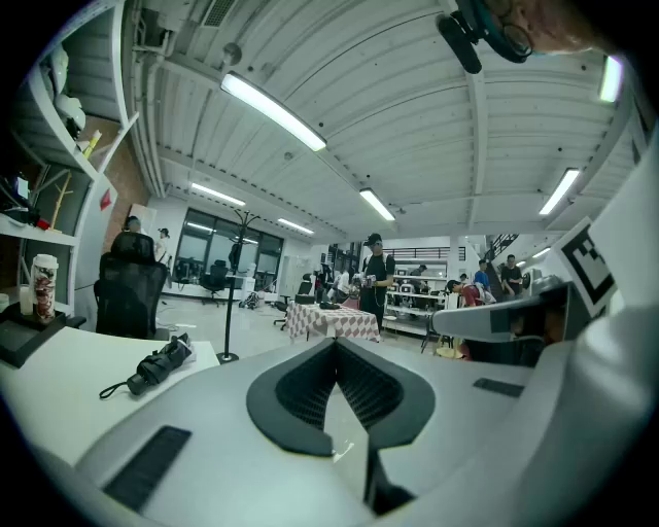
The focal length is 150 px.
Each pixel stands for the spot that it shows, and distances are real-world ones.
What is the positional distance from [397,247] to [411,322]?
2291mm

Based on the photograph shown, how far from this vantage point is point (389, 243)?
4.799 metres

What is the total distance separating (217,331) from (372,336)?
233.9cm

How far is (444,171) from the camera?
6.148ft

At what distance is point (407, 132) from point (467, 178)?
135.1 centimetres

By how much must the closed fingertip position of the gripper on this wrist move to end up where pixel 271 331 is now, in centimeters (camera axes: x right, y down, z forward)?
(-112.7, 123.9, 249.2)

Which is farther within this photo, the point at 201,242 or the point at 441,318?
the point at 201,242

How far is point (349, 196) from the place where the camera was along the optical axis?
3.072 m

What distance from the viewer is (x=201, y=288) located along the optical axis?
11.225 ft

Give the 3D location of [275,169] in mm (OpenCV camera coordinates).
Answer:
(-1013, -1647, 2442)

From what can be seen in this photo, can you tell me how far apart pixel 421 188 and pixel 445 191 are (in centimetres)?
45.9

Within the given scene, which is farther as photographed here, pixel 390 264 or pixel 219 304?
pixel 219 304

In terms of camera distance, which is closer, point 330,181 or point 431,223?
point 330,181

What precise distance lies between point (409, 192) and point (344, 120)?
70.37 inches

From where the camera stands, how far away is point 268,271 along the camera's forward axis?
15.740 feet

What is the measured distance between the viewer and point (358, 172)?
2.328 m

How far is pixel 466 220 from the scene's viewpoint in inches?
120.18

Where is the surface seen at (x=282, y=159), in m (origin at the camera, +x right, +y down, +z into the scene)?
(-0.803, -1.662, 2.185)

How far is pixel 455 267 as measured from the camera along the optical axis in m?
3.335

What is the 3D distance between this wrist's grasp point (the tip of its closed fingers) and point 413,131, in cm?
226.3

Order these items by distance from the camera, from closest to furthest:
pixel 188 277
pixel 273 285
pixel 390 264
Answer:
1. pixel 390 264
2. pixel 188 277
3. pixel 273 285

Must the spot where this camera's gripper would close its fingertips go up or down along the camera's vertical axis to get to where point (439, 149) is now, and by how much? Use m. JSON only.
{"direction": "up", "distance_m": 1.526}

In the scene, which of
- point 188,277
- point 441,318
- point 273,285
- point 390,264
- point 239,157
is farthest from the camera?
point 273,285

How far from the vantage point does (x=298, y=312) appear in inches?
62.99

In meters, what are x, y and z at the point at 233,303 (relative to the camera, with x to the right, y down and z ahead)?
(-2.836, 1.191, 3.937)

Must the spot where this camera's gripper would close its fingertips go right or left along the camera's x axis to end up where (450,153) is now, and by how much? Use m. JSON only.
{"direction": "right", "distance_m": 1.575}

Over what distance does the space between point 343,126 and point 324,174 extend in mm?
1017
